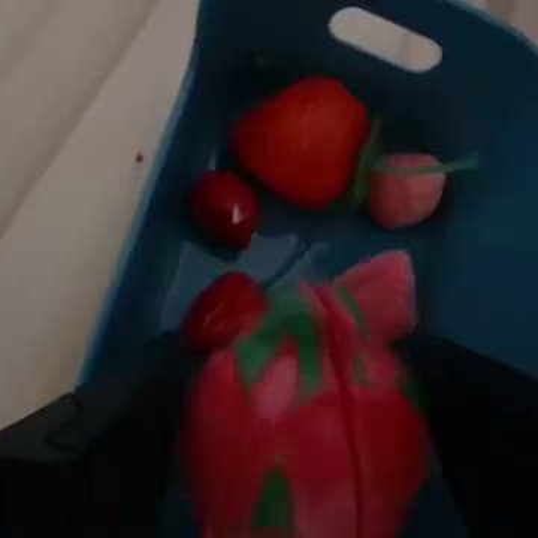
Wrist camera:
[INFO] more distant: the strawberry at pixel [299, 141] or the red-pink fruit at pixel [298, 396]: The strawberry
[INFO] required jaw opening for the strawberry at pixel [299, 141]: 4 centimetres
